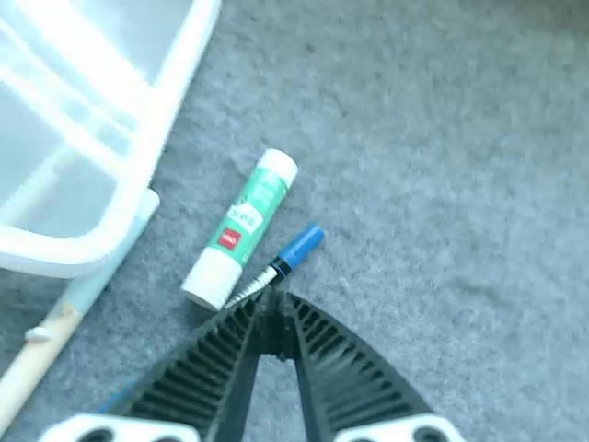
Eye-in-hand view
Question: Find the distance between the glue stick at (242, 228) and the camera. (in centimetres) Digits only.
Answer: 18.4

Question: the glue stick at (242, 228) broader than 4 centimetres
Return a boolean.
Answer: false

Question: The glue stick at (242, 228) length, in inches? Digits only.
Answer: 3.2

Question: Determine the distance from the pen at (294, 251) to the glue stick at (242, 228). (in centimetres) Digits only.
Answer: 2.7

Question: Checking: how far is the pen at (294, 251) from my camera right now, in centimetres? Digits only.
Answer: 19.3

